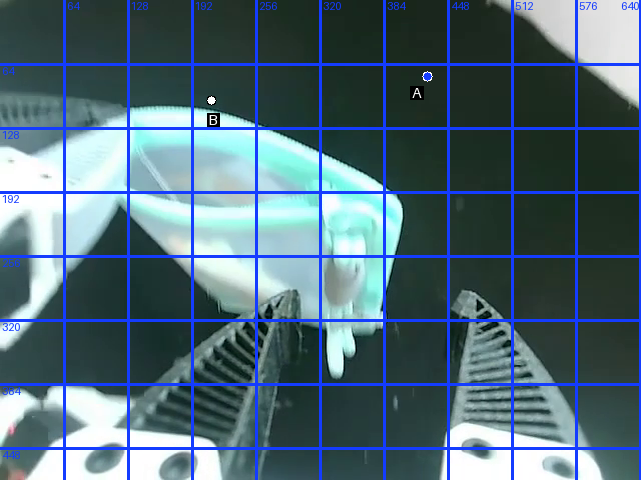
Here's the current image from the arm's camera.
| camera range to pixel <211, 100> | 475 millimeters. |
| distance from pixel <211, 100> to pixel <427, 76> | 228 millimeters. |
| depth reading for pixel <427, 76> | 483 millimeters. |
